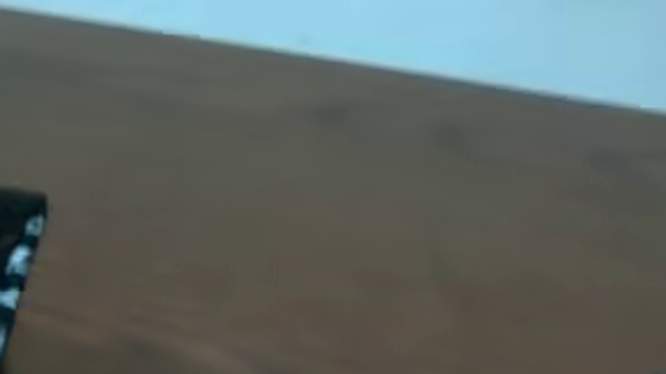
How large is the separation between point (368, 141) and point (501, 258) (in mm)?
134

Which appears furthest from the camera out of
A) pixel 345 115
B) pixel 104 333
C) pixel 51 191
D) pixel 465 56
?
pixel 465 56

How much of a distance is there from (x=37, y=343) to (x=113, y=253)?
6.8cm

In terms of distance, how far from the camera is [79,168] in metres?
0.432

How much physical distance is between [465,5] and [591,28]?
0.325 feet

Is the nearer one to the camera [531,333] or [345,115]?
[531,333]

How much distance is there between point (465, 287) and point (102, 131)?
0.245 meters

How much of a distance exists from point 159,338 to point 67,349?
1.56 inches

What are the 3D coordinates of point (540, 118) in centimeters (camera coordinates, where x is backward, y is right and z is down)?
(-57.9, 15.7, -5.3)

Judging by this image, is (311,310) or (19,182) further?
(19,182)

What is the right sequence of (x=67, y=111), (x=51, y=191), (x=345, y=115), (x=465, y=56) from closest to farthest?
(x=51, y=191) < (x=67, y=111) < (x=345, y=115) < (x=465, y=56)

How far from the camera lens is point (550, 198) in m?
0.482

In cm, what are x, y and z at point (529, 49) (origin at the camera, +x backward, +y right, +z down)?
(-60.2, 15.5, -11.0)

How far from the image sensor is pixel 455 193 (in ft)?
1.544

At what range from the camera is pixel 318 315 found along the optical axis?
0.358m

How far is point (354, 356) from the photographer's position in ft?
1.118

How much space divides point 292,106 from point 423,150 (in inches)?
3.95

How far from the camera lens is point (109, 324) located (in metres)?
0.332

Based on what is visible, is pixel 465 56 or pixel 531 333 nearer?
pixel 531 333

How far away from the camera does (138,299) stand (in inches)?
13.68

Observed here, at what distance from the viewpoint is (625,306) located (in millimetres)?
401

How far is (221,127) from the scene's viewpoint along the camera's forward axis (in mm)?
498

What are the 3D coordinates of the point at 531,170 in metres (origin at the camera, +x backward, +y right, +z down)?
(-0.510, 0.132, -0.011)
